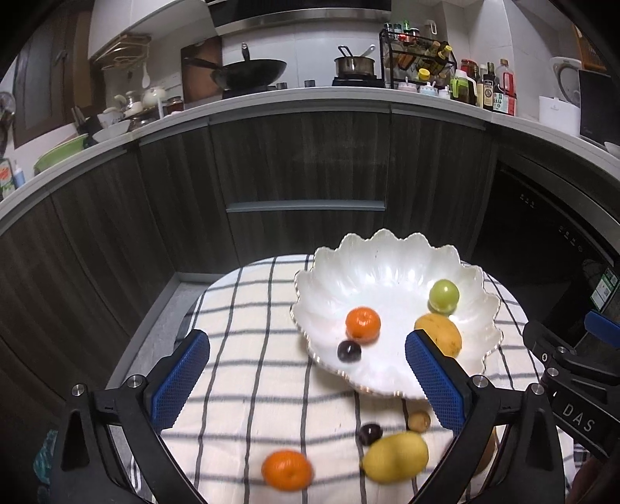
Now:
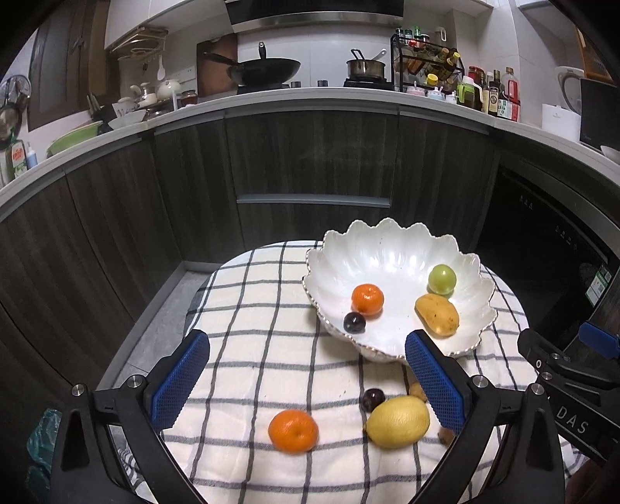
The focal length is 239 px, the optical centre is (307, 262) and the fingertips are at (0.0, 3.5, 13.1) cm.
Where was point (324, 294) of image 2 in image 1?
[316, 320]
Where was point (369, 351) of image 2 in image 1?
[364, 392]
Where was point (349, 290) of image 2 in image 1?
[343, 314]
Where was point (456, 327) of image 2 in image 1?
[459, 350]
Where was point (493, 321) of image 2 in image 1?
[498, 343]
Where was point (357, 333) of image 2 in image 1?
[353, 362]
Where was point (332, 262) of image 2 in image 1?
[324, 282]
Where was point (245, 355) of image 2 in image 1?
[235, 388]
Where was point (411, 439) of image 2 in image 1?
[409, 474]
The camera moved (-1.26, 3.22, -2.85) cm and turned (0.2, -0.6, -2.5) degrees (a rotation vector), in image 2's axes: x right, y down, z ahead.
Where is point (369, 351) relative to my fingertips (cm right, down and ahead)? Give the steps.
Same point in image 1: (364, 392)
Lens distortion: too large to triangulate
Depth by eye: about 21.9 cm
Right of the camera: about 6.1 cm
Down from the camera: about 8.8 cm
From the fingertips = (right, down, depth) - fingertips = (6.1, 8.8, 21.9) - (0.0, 3.5, 13.1) = (6.1, 5.3, 8.8) cm
Between the fingers? no
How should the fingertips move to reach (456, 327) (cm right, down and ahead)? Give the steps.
Same point in image 1: (459, 350)
Lens distortion: too large to triangulate
Depth by eye: about 26.2 cm
Right of the camera: about 19.7 cm
Down from the camera: about 8.5 cm
From the fingertips = (right, down, depth) - fingertips = (19.7, 8.5, 26.2) - (0.0, 3.5, 13.1) = (19.7, 5.0, 13.1) cm
Between the fingers? no
